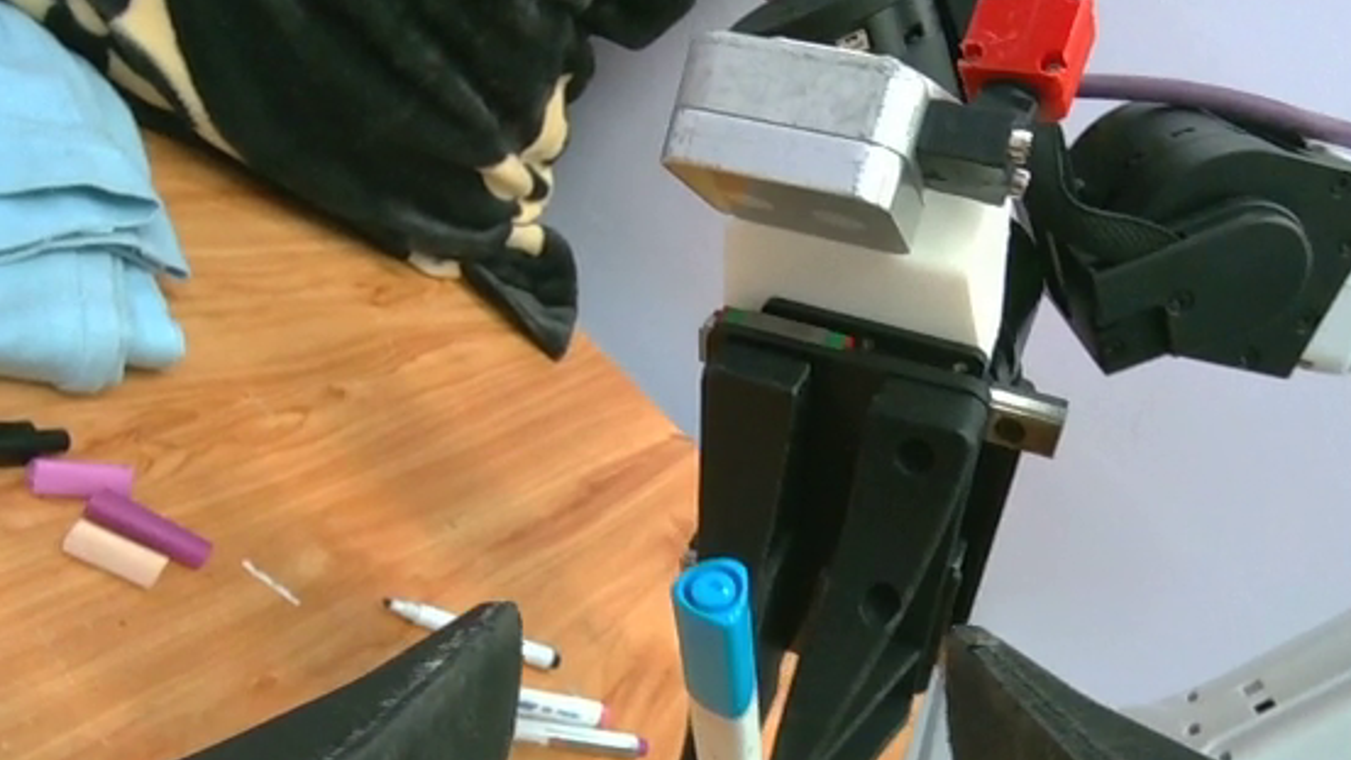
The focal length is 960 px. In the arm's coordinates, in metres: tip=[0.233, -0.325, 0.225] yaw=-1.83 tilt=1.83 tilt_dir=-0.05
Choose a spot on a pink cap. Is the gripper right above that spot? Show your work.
Pink cap: pixel (52, 477)
Where the gripper would land: (728, 635)
Gap right in the picture ~ -0.144 m
Gap up in the picture ~ 0.162 m
Picture right, in the arm's axes = (cos(yaw), sin(yaw)) = (cos(-1.83), sin(-1.83)) = (-0.256, -0.967)
Picture up, in the arm's axes = (-sin(yaw), cos(yaw)) = (0.967, -0.256)
Move = gap right * picture right + gap up * picture up = -0.144 * (-0.256, -0.967) + 0.162 * (0.967, -0.256) = (0.194, 0.098) m
Target = tip + move = (0.233, -0.325) + (0.194, 0.098) = (0.427, -0.227) m
Distance to move = sqrt(0.194**2 + 0.098**2) = 0.217 m
Lined up (within 0.02 m)? 0.217 >= 0.02, so no
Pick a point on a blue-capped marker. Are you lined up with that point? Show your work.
Blue-capped marker: pixel (709, 595)
Where the gripper would land: (728, 635)
Gap right in the picture ~ -0.006 m
Gap up in the picture ~ 0.000 m
Picture right, in the arm's axes = (cos(yaw), sin(yaw)) = (cos(-1.83), sin(-1.83)) = (-0.256, -0.967)
Picture up, in the arm's axes = (-sin(yaw), cos(yaw)) = (0.967, -0.256)
Move = gap right * picture right + gap up * picture up = -0.006 * (-0.256, -0.967) + 0.000 * (0.967, -0.256) = (0.002, 0.006) m
Target = tip + move = (0.233, -0.325) + (0.002, 0.006) = (0.235, -0.319) m
Distance to move = sqrt(0.002**2 + 0.006**2) = 0.006 m
Lined up (within 0.02 m)? 0.006 < 0.02, so yes
